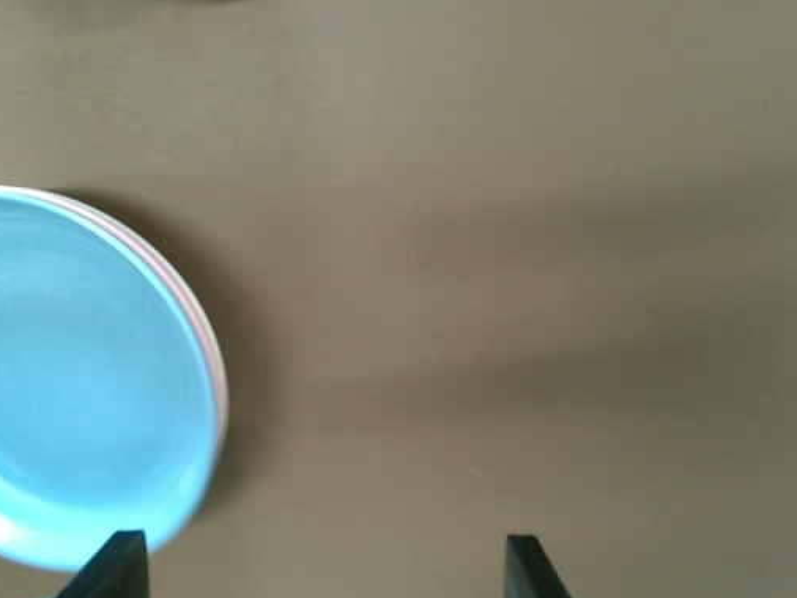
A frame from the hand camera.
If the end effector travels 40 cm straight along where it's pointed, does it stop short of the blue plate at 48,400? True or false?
false

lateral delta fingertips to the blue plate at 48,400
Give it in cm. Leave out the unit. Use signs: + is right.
-16.6

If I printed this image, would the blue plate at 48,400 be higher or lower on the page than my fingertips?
higher

